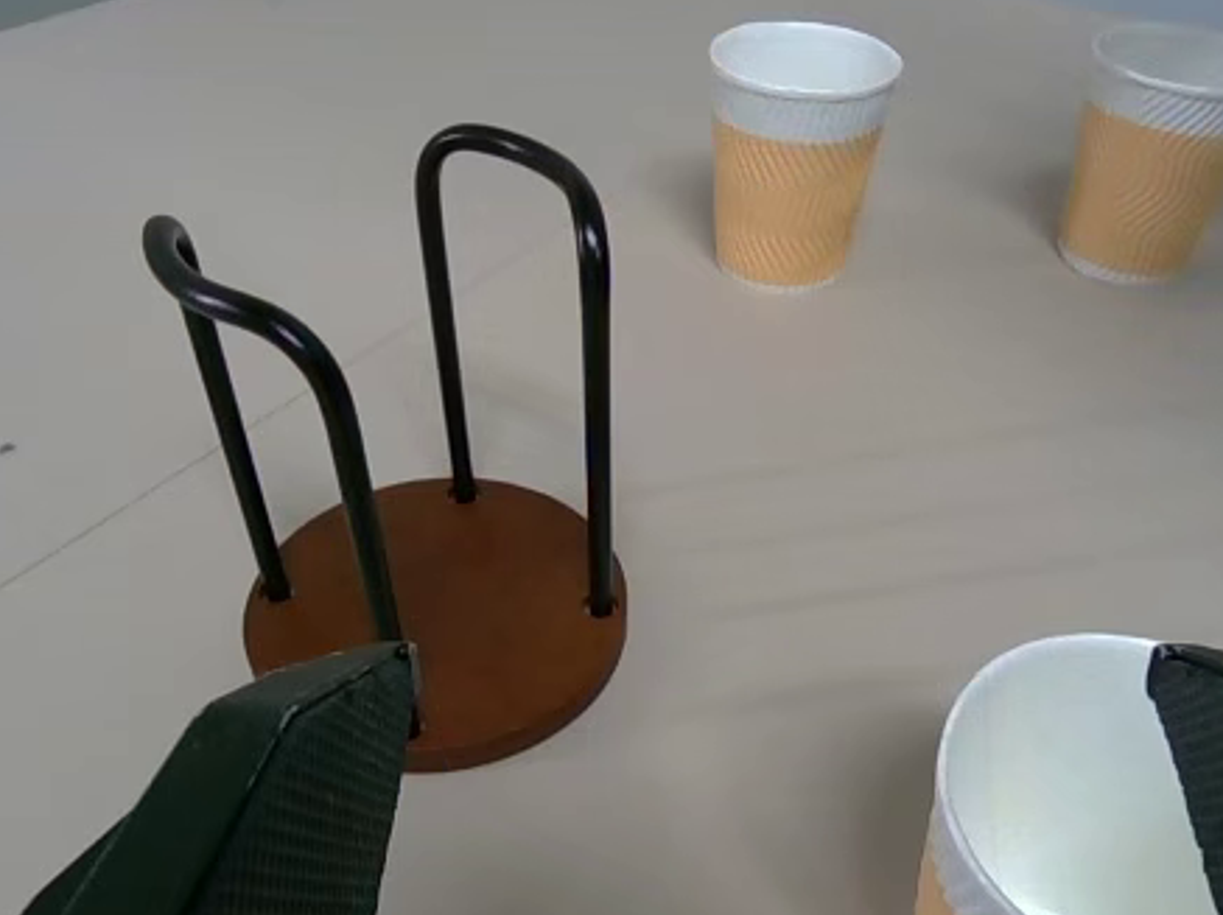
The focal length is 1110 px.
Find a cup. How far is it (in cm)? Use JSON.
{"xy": [787, 208], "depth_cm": 41.5}
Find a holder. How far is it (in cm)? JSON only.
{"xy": [507, 586], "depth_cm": 31.5}
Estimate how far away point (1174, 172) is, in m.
0.417
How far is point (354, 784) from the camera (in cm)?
8.7
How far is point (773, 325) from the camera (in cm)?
43.2
